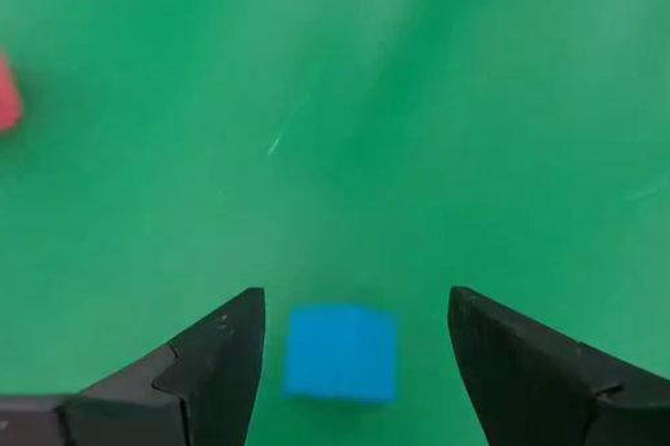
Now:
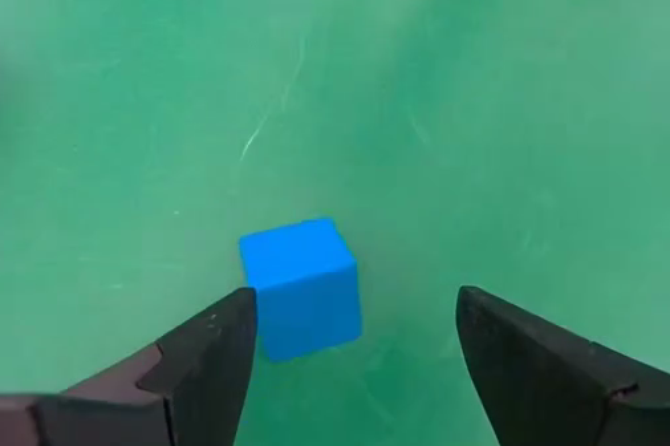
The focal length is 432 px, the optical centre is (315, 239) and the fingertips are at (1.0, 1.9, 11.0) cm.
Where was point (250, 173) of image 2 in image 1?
[272, 170]
